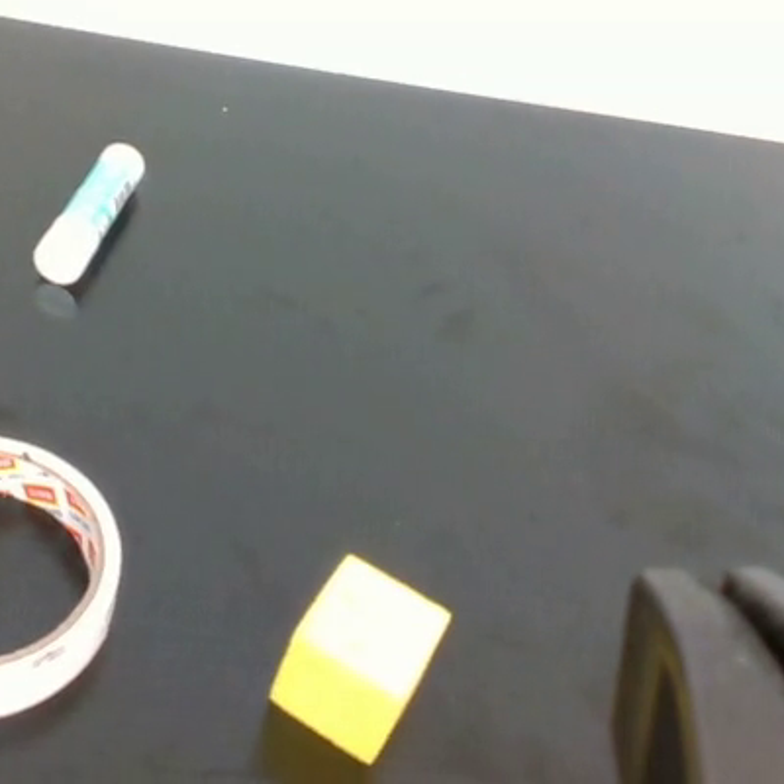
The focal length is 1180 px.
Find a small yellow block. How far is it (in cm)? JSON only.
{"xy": [361, 655], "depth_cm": 33.6}
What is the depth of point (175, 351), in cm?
47.5
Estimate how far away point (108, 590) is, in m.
0.36
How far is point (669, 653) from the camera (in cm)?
9.7
